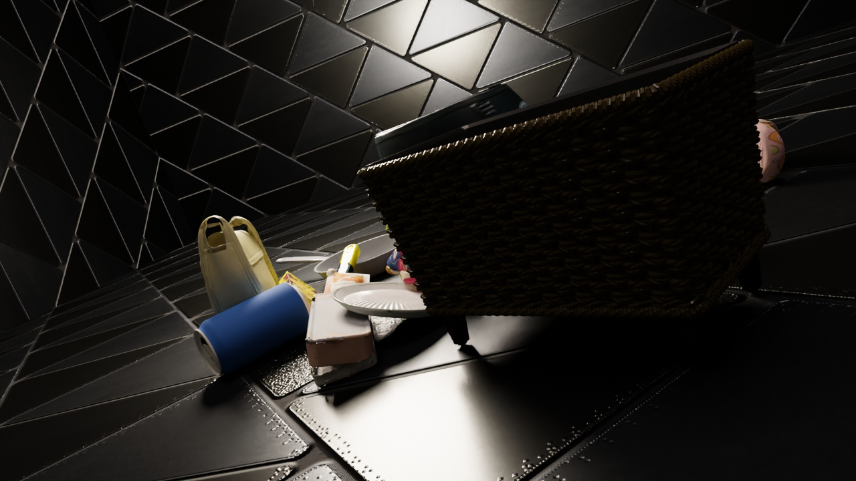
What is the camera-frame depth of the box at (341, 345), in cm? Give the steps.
Opposite edges: (324, 292), (324, 386)
True size across the view ~ 11.5 cm
Apparent size = 386 - 292 = 94 px
Focal length ~ 610 px
Depth = focal length * true size / apparent size = 610 * 11.5 / 94 = 74.6 cm
